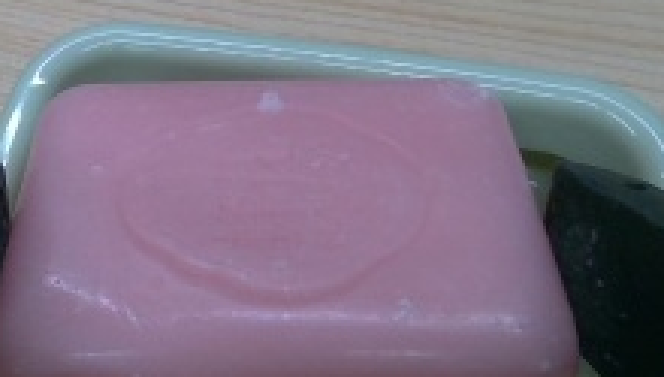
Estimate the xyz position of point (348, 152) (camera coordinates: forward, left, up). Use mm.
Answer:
(87, -2, 5)

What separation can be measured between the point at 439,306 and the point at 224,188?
0.096ft

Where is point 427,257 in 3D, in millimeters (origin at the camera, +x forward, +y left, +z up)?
(80, -11, -8)

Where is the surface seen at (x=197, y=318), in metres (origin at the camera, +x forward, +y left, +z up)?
(0.074, 0.015, -0.015)

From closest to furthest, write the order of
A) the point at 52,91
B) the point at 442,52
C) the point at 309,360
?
1. the point at 309,360
2. the point at 52,91
3. the point at 442,52

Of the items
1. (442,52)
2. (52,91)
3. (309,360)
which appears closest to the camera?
(309,360)

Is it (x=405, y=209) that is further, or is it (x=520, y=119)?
(x=520, y=119)

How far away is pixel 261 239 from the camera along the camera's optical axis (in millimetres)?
79

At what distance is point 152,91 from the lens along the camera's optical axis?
0.302ft

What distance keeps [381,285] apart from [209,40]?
0.069m

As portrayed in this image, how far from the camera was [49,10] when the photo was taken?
16.9 cm

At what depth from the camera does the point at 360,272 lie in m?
0.078

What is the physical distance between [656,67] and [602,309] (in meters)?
0.100

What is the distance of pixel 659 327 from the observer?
0.079 metres

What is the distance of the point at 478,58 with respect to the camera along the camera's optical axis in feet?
0.545

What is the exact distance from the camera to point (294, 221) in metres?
0.081

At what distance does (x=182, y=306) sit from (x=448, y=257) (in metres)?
0.031

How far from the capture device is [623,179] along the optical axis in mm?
91

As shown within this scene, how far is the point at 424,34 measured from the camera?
169mm

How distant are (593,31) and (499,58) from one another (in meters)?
0.024

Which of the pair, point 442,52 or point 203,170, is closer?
point 203,170

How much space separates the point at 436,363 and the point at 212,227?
0.098 ft

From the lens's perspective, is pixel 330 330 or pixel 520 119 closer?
pixel 330 330
